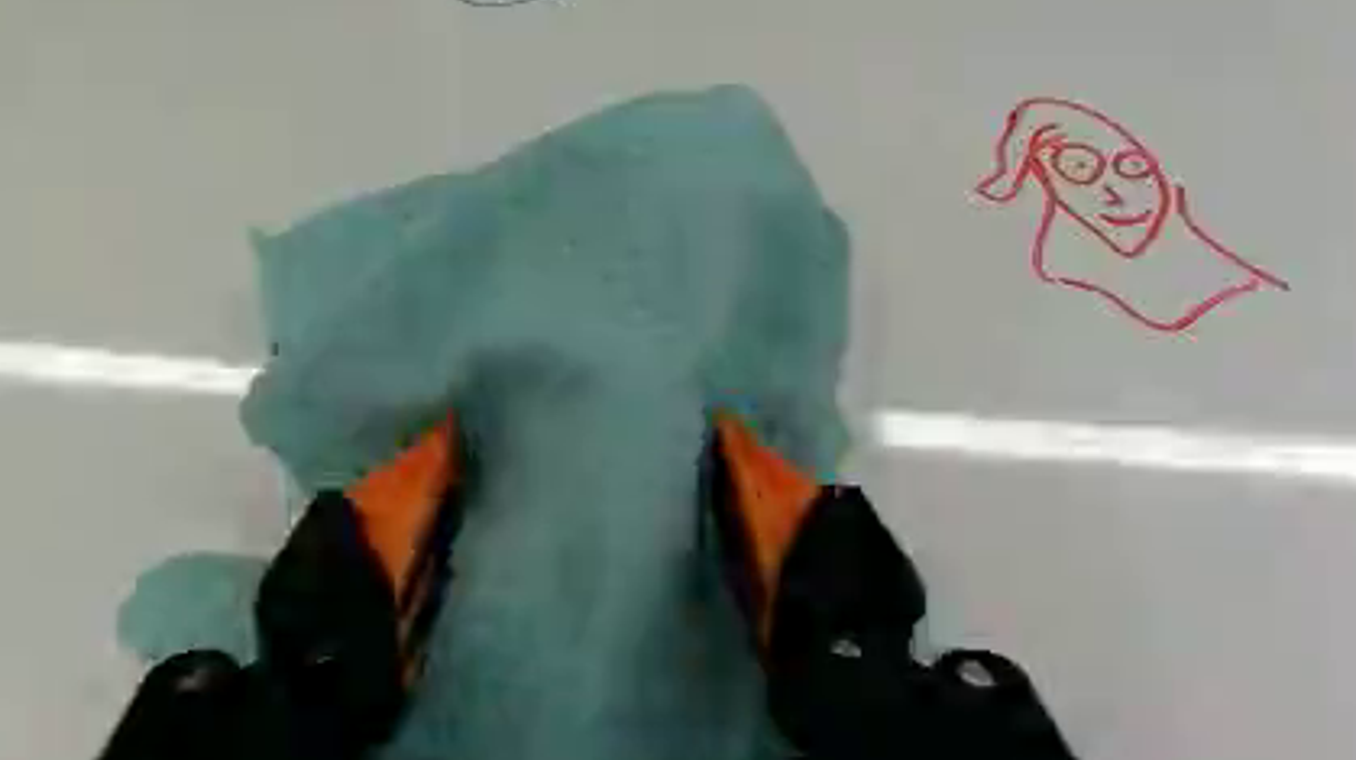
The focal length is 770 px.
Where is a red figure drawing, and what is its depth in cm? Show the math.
Position in the image: (1121, 240)
Opposite edges: (1003, 123), (1198, 317)
Apparent size = sqrt((1198 - 1003)**2 + (317 - 123)**2) = 275 px
True size ~ 9.1 cm
Depth = focal length * true size / apparent size = 770 * 9.1 / 275 = 25.5 cm
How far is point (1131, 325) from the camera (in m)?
0.237
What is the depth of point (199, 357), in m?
0.238
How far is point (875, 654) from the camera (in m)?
0.121
